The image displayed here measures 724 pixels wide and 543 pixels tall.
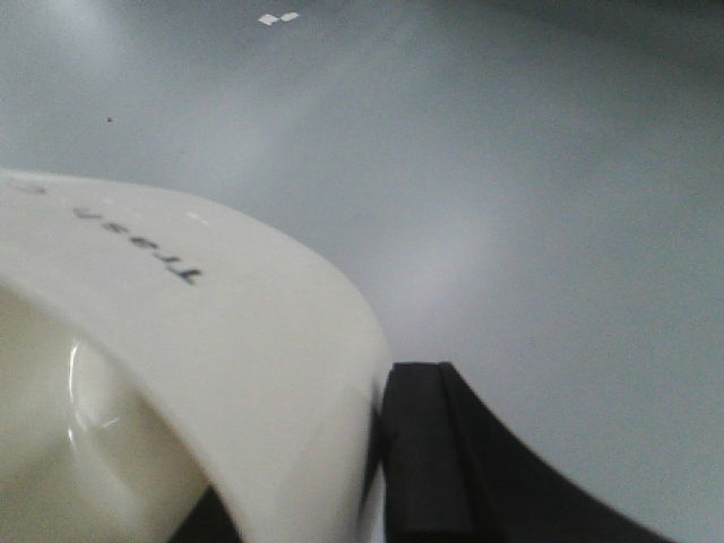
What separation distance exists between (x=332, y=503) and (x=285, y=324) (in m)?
0.043

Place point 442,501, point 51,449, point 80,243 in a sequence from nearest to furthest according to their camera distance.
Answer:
point 442,501, point 80,243, point 51,449

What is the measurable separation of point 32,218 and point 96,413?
8.6cm

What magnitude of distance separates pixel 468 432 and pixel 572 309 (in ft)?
3.901

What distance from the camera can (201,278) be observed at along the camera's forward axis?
0.397 feet

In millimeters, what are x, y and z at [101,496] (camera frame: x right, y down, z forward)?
(-76, 71, 165)

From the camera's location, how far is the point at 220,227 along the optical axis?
0.171 metres

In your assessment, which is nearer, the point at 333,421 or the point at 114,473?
the point at 333,421

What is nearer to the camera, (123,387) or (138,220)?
(138,220)

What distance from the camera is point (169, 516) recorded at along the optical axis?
160mm

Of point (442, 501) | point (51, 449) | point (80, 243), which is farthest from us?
point (51, 449)

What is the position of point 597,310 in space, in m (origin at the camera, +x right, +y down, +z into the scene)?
(0.499, 0.121, 1.187)

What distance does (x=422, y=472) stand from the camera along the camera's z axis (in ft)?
0.287

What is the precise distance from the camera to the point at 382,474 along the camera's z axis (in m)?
0.103

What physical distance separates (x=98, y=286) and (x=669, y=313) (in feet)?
4.123

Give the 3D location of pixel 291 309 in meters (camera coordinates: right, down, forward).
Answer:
(-0.017, 0.013, 0.132)

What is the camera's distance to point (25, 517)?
159mm

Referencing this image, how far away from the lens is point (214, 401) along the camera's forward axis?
0.308 ft

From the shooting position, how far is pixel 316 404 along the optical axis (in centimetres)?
10.4

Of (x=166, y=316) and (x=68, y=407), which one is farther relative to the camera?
(x=68, y=407)

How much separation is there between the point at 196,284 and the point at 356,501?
53 millimetres

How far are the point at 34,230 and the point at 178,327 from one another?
1.28 inches

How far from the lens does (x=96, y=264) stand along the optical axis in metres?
0.102
